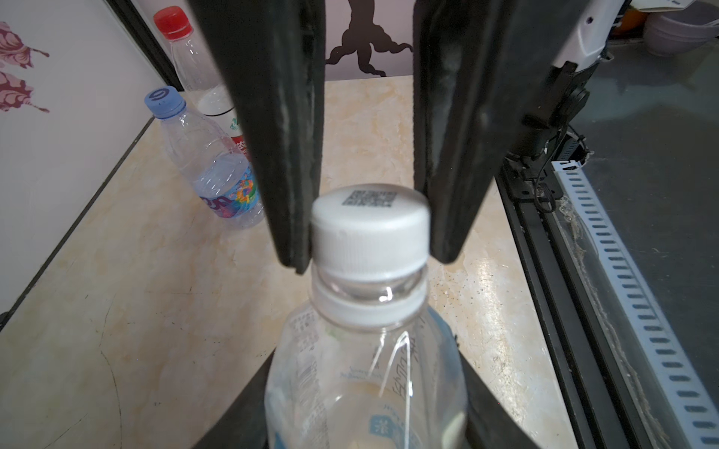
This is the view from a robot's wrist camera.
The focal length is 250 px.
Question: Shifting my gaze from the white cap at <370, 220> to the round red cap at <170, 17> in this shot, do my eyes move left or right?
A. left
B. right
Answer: A. left

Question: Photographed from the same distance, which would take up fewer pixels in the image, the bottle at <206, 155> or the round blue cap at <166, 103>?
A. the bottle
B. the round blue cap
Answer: B. the round blue cap

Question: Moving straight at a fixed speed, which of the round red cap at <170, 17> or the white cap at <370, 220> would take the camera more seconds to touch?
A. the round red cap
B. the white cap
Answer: A. the round red cap

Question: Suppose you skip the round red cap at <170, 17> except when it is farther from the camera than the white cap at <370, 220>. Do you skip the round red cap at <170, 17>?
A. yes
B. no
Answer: B. no

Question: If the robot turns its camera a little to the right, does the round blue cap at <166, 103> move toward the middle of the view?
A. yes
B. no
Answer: B. no

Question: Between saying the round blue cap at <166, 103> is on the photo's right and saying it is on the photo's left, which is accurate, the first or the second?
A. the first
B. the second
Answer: B. the second

